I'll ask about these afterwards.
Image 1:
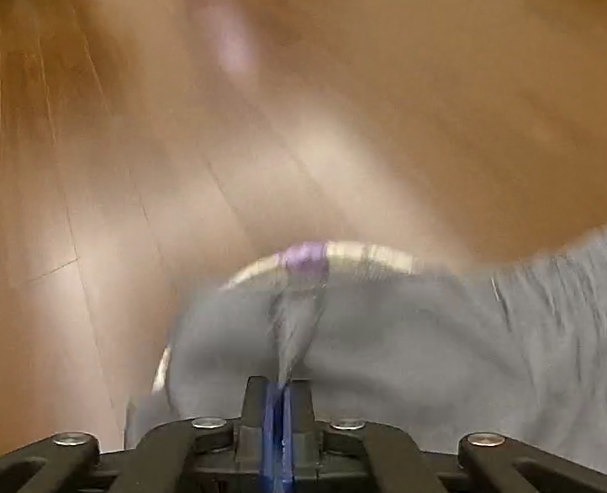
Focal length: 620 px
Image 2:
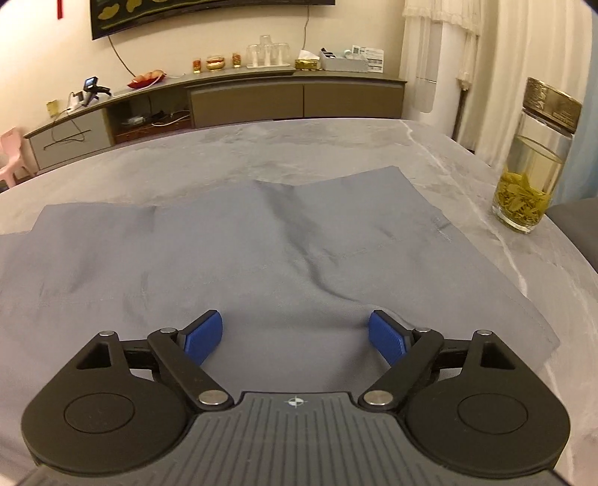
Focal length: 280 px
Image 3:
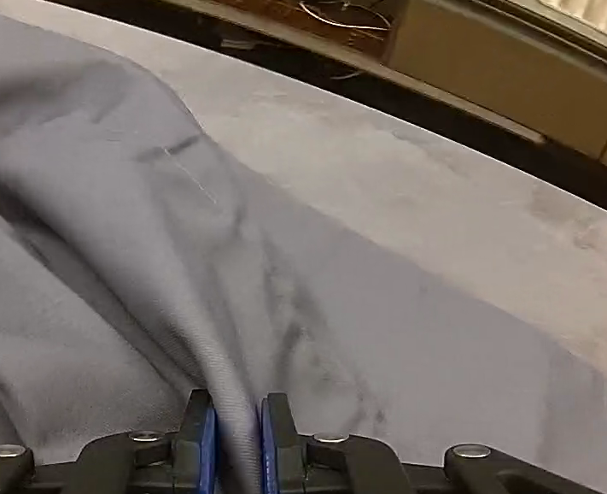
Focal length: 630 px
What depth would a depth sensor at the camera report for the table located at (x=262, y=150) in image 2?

15.4 in

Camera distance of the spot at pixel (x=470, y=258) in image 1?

39.3 in

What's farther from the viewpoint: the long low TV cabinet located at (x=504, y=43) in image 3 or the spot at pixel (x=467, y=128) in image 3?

The spot at pixel (x=467, y=128) in image 3

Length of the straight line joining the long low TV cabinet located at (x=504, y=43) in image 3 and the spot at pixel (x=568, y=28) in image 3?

6.4 in

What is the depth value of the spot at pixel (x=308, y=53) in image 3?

64.5 in

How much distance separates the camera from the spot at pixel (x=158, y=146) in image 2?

16.5 in

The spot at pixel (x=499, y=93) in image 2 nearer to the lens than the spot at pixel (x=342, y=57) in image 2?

Yes

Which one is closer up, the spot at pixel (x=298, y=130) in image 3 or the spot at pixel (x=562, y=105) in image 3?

The spot at pixel (x=298, y=130) in image 3

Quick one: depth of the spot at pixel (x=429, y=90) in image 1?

51.4 in

